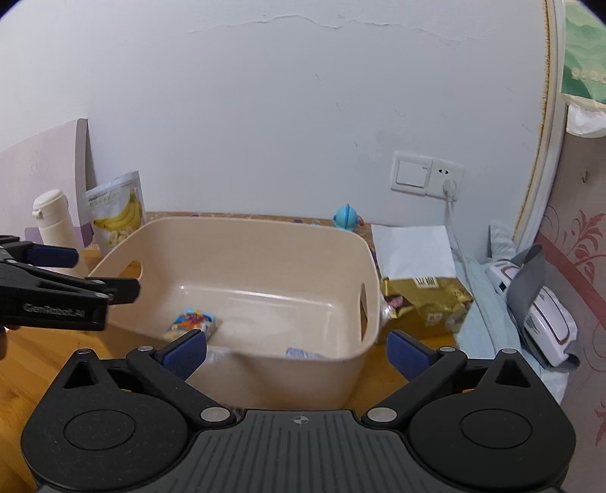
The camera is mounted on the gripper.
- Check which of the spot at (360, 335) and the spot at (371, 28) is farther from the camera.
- The spot at (371, 28).
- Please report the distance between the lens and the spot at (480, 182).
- About 0.563 m.
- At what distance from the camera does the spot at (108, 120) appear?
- About 0.529 m.
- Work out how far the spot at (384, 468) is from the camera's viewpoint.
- About 0.041 m.
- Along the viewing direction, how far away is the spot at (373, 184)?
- About 0.601 m.
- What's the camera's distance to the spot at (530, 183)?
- About 0.535 m.
